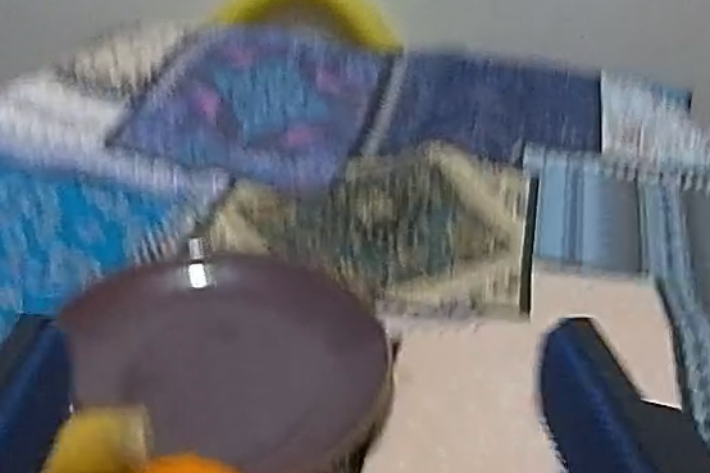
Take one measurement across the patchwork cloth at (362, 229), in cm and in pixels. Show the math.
True size ≈ 24.0 cm
Endpoints: (204, 229), (531, 229)
Size in the image = 531 − 204 = 327 px
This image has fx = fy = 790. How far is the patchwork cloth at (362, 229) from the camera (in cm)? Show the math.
Distance = focal length × true size / size in the image = 790 × 24.0 / 327 = 58.0 cm
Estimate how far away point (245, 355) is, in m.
0.423
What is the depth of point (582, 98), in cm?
69.3
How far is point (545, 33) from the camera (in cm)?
146.9
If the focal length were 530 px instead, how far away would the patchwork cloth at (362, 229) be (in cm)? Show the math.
Distance = focal length × true size / size in the image = 530 × 24.0 / 327 = 38.9 cm
